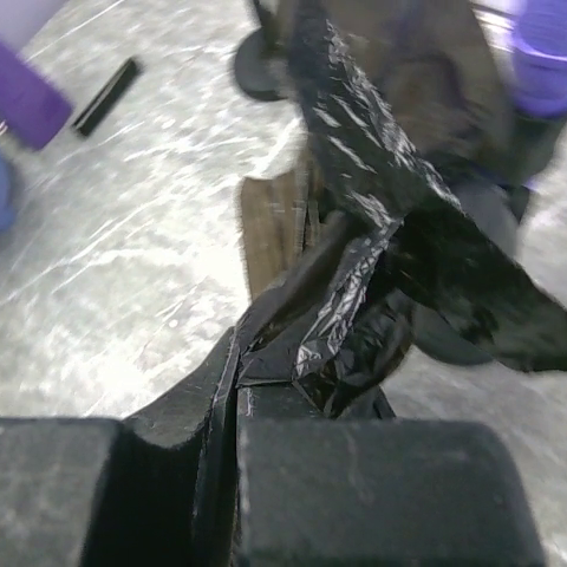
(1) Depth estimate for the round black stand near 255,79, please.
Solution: 21.6in
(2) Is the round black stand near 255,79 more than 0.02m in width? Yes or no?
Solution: yes
